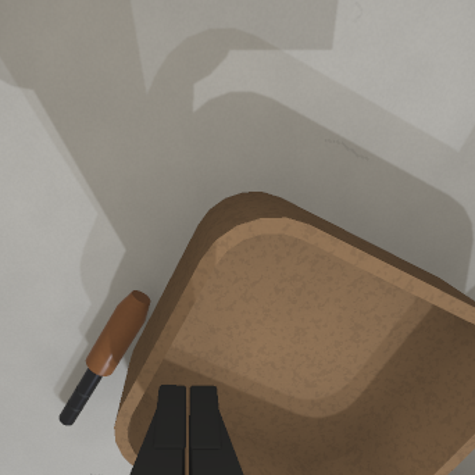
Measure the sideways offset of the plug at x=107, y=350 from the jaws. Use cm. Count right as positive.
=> -2.7
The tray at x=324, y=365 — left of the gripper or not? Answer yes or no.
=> no
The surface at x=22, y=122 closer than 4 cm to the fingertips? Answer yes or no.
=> no
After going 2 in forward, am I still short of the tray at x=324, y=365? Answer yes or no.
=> no
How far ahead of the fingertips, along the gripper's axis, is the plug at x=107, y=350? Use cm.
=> 2.5
